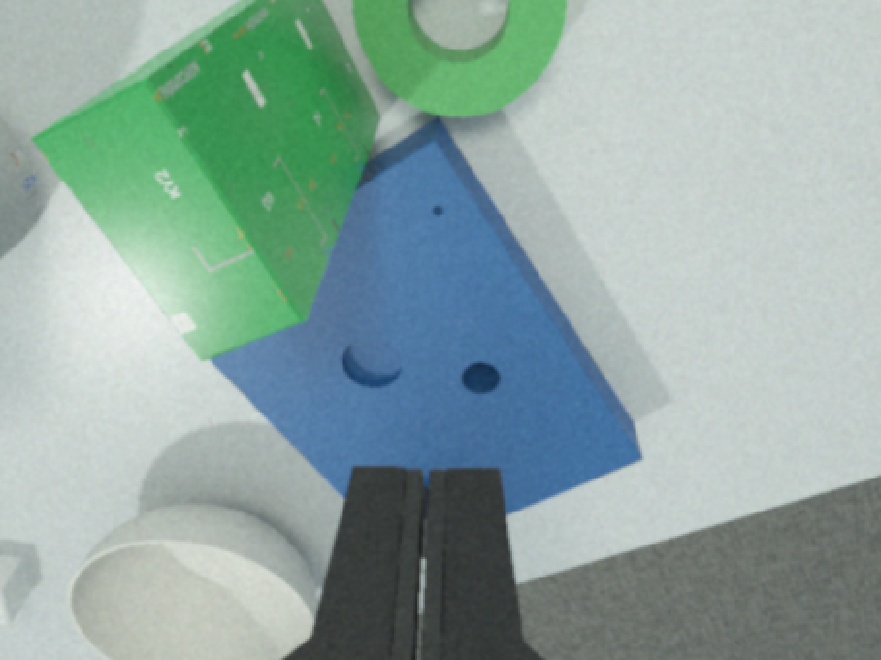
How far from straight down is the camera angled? Roughly 32 degrees
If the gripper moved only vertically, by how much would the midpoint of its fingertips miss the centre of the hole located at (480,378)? Roughly 9.9cm
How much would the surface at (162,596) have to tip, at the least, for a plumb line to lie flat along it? Roughly 44 degrees
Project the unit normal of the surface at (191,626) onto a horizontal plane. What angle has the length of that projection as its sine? Roughly 53 degrees
